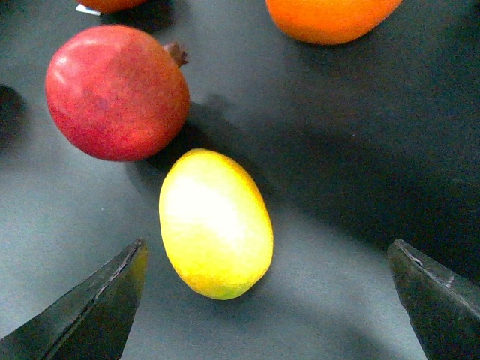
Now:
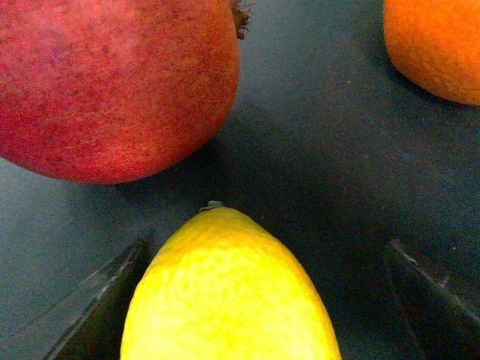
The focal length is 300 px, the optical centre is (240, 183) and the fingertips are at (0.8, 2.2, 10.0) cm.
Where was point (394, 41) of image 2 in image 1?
[282, 24]
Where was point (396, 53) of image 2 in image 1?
[288, 30]
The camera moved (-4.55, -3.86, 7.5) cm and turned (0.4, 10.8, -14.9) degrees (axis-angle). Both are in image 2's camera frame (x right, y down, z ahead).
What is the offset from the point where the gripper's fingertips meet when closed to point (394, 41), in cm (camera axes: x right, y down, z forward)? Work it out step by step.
In image 1: (282, 24)
Lens distortion: small
Corrected for the turn = (282, 24) rotated by (-0.4, -10.8, 14.9) degrees = (264, 38)
Parallax in x = 264 − 394 = -130 px
Pixels from centre = 264 − 240 = 24 px
Depth = (focal length × move right − pixels from centre × move ahead) ÷ parallax = (300 × (-4.55) − 24 × 7.5) ÷ (-130) = (-1365 − 180) ÷ (-130) = -1545 ÷ (-130) = 11.9 cm
Right of the camera = (x − centre x) × depth ÷ focal length = (394 − 240) × 11.9 ÷ 300 = 6.1 cm
Down from the camera = (y − centre y) × depth ÷ focal length = (41 − 183) × 11.9 ÷ 300 = -5.6 cm
Offset = (right, down, depth) − fingertips = (6.1, -5.6, 11.9) − (0.8, 2.2, 10.0) = (5.3, -7.8, 1.9) cm
Would the fingertips close on that exact spot? no
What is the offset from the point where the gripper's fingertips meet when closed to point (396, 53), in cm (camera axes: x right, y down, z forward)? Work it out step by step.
In image 1: (288, 30)
Lens distortion: small
Corrected for the turn = (288, 30) rotated by (-0.4, -10.8, 14.9) degrees = (268, 46)
Parallax in x = 268 − 396 = -128 px
Pixels from centre = 268 − 240 = 28 px
Depth = (focal length × move right − pixels from centre × move ahead) ÷ parallax = (300 × (-4.55) − 28 × 7.5) ÷ (-128) = (-1365 − 210) ÷ (-128) = -1575 ÷ (-128) = 12.3 cm
Right of the camera = (x − centre x) × depth ÷ focal length = (396 − 240) × 12.3 ÷ 300 = 6.4 cm
Down from the camera = (y − centre y) × depth ÷ focal length = (53 − 183) × 12.3 ÷ 300 = -5.3 cm
Offset = (right, down, depth) − fingertips = (6.4, -5.3, 12.3) − (0.8, 2.2, 10.0) = (5.6, -7.5, 2.3) cm
Would the fingertips close on that exact spot? no
